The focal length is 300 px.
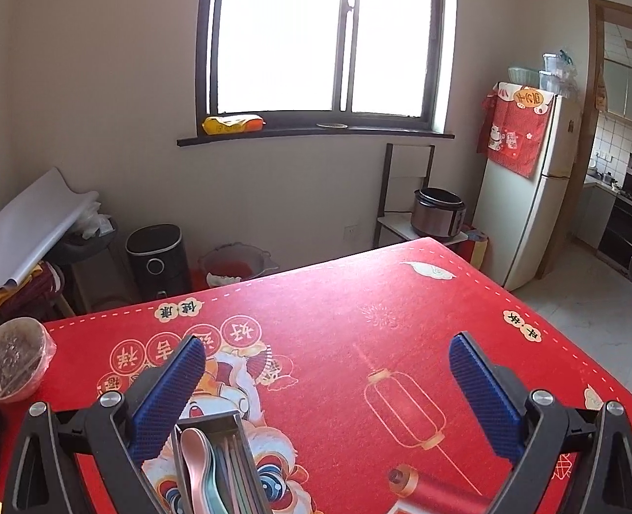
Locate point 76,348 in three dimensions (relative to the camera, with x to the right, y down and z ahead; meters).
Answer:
(-0.454, 0.176, 0.421)

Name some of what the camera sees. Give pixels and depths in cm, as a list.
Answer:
- metal tray (229, 487): 28.0 cm
- pink spoon (197, 477): 26.5 cm
- red table (425, 315): 57.3 cm

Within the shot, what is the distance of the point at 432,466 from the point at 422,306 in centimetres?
34.1

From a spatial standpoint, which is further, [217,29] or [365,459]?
[217,29]

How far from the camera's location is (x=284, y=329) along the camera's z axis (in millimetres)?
531

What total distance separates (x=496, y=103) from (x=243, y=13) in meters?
1.569

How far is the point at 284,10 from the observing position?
1.031 meters

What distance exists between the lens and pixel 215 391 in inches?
16.03

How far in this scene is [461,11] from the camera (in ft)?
4.002

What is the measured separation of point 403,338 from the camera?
520 millimetres

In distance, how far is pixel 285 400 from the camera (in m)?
0.407

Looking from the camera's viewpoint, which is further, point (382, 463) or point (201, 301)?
point (201, 301)

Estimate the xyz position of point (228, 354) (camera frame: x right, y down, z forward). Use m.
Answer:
(-0.146, 0.162, 0.473)

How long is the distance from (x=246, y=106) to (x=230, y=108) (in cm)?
7.6

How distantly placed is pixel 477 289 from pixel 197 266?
1153 millimetres

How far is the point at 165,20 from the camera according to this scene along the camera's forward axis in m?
0.772

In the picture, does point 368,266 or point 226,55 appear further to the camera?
point 226,55

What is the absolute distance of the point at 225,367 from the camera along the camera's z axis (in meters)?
0.448
